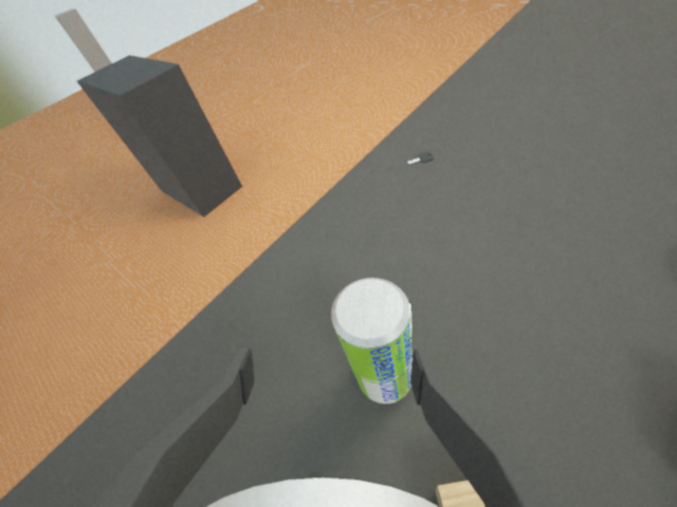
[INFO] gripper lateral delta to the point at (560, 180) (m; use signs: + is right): +0.299
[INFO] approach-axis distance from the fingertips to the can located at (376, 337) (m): 0.039
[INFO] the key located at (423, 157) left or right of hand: right
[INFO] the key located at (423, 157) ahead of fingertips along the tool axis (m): 0.401
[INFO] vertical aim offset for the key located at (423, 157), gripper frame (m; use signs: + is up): +0.090
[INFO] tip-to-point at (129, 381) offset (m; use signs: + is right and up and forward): (-0.232, -0.147, +0.167)
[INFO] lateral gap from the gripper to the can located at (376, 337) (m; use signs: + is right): +0.026
